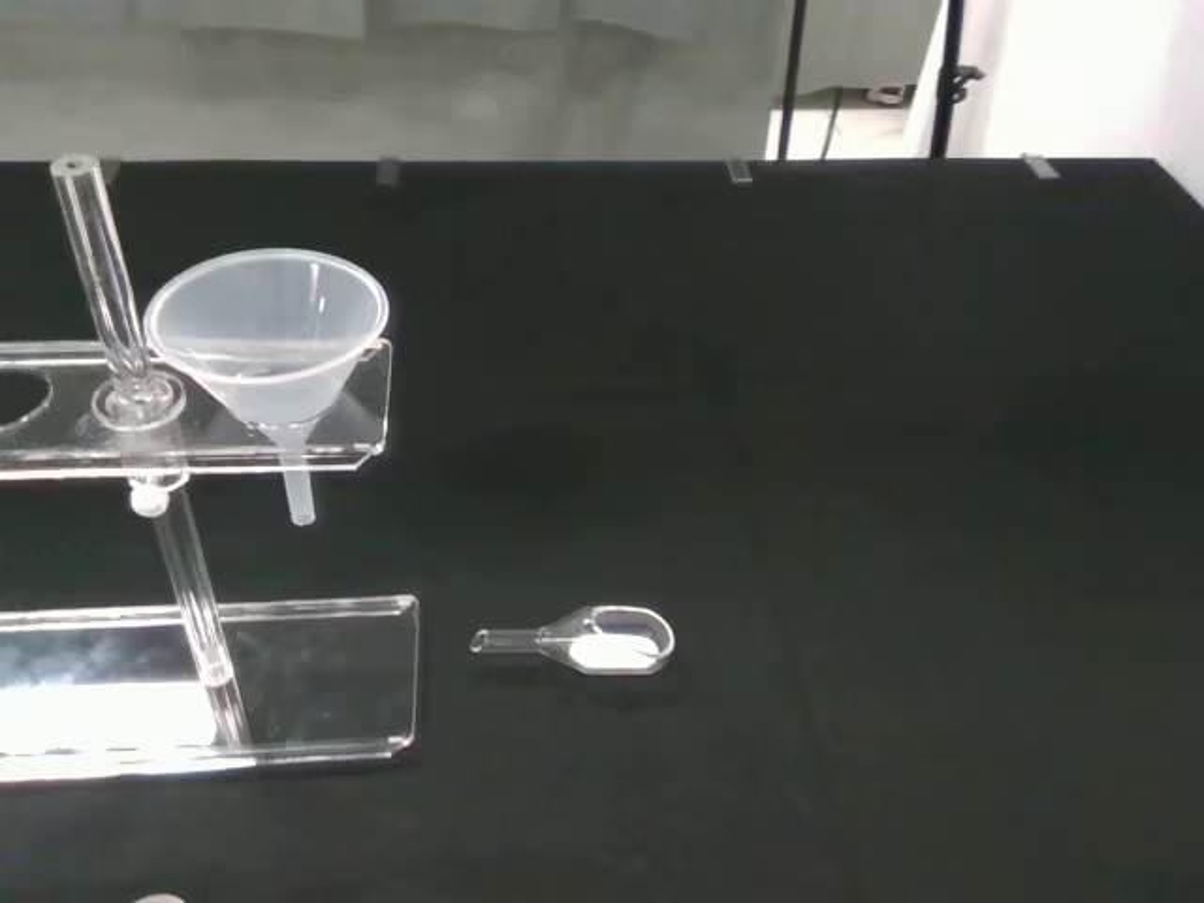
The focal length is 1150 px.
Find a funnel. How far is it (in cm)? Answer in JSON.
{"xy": [269, 328], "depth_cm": 48.5}
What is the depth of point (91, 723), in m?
0.559
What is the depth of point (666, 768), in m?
0.558
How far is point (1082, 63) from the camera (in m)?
1.223
